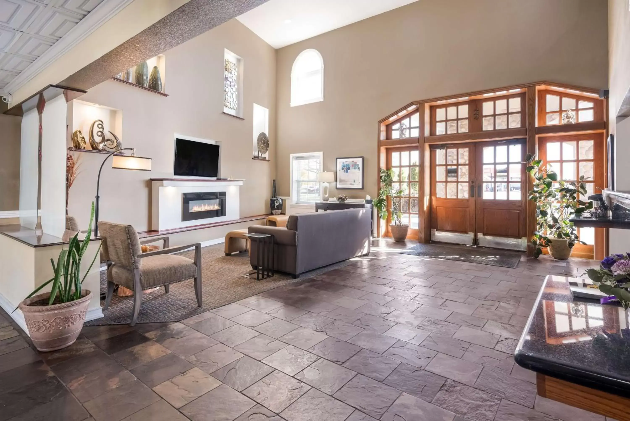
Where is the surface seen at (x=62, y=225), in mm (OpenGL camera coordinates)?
(-2428, -148, -3211)

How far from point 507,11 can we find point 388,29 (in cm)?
233

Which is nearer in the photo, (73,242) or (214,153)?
(73,242)

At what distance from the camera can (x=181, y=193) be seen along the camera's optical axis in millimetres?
6211

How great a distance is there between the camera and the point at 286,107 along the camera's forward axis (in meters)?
8.99

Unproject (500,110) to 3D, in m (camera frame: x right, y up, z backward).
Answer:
(3.49, 1.89, -6.30)

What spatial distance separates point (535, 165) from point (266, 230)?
4.46 metres

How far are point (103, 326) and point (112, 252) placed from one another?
2.16 feet

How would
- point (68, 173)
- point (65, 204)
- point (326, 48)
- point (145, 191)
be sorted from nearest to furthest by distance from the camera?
point (65, 204) → point (68, 173) → point (145, 191) → point (326, 48)

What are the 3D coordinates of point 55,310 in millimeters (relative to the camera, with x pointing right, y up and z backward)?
(-1810, -695, -2330)

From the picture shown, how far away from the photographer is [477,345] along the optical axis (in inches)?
97.0

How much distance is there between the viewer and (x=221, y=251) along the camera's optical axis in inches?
238

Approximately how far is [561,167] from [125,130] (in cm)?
733

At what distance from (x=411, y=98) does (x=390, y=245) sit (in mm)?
3154

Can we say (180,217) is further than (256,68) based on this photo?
No

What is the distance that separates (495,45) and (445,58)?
2.87 ft

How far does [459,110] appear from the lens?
675cm

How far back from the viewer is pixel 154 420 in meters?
1.66

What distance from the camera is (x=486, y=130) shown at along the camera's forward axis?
21.0 ft

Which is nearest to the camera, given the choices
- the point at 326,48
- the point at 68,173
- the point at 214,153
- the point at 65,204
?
the point at 65,204

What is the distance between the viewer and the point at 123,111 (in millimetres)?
5340

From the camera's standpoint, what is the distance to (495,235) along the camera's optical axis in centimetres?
646
